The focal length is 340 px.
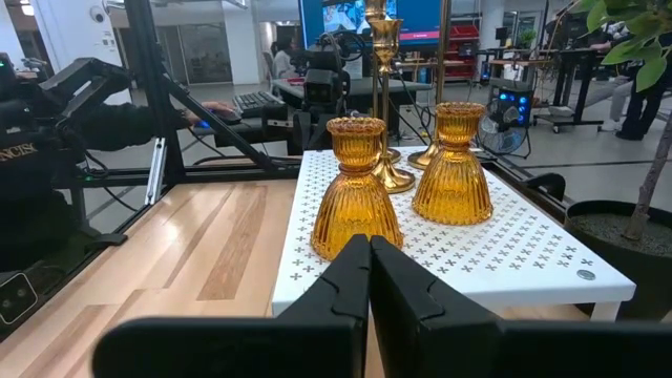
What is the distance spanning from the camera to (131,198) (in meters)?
0.719

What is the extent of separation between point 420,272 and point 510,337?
41mm

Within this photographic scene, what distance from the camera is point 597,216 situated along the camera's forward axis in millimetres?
389

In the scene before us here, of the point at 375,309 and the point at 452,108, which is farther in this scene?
the point at 452,108

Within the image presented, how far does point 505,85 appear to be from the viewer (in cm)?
420.6

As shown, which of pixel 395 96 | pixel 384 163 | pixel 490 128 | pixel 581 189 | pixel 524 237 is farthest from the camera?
pixel 490 128

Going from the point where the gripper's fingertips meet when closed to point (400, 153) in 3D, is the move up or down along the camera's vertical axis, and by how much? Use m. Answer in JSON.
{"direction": "up", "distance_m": 0.066}

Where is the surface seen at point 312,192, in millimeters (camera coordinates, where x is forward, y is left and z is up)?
(349, 26, -2)

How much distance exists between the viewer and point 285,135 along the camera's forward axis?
1.084m

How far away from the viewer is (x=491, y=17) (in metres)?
4.345

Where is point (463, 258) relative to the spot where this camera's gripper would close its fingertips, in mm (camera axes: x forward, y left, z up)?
(124, -76, -28)

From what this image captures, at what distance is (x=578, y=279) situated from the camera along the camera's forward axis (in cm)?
20.7

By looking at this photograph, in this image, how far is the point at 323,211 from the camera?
236mm

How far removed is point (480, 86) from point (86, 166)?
4902 mm

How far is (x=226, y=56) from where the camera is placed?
13.672ft

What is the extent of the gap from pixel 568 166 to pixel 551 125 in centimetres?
166.0

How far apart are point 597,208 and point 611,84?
5327 millimetres

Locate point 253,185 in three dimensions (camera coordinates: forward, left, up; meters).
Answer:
(0.754, 0.185, 0.012)

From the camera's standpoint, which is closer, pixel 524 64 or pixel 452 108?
pixel 452 108

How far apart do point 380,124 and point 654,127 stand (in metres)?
5.557

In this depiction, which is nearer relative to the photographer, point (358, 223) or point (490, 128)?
point (358, 223)

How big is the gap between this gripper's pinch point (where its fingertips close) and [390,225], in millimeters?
126

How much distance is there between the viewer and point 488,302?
20.4cm

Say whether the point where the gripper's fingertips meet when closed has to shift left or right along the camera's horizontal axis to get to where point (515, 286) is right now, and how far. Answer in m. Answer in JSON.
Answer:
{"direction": "right", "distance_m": 0.096}

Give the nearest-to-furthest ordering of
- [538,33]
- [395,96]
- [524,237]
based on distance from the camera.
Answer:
[524,237]
[395,96]
[538,33]

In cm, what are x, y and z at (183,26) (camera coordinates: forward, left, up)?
(401.1, 182.7, 193.9)

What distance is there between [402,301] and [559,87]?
18.398 ft
